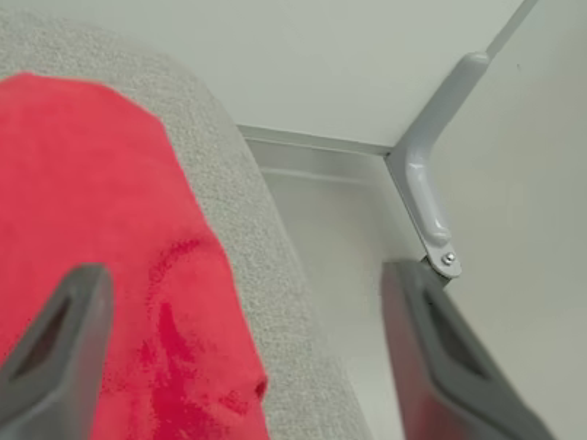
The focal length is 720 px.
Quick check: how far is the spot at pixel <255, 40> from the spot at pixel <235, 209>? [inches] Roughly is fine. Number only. 19
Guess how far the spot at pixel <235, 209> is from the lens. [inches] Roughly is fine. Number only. 12
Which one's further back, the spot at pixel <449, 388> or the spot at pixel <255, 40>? spot at pixel <255, 40>
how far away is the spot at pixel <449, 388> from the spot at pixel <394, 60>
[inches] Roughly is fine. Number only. 31
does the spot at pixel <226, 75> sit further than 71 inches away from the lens no
